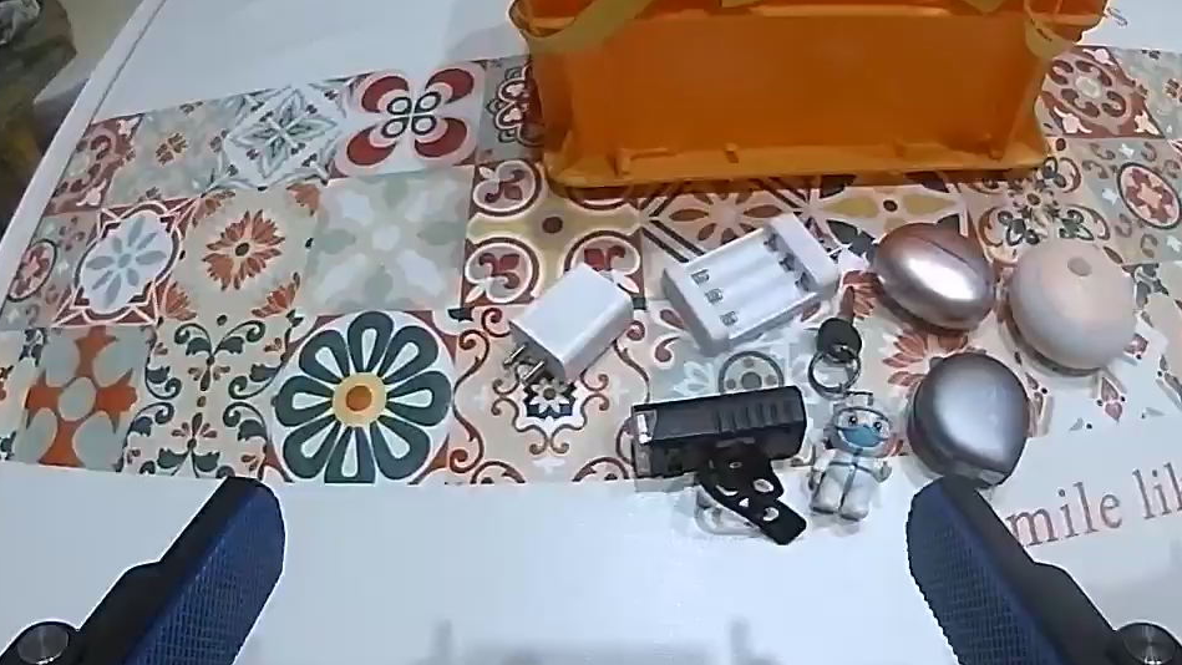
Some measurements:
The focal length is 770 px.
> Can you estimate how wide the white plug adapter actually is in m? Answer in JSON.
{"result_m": 0.039}
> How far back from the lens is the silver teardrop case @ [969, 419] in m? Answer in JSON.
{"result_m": 0.293}
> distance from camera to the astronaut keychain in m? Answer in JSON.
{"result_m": 0.294}
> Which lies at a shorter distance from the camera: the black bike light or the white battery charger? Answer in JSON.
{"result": "black bike light"}
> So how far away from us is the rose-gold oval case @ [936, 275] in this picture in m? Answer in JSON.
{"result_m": 0.335}
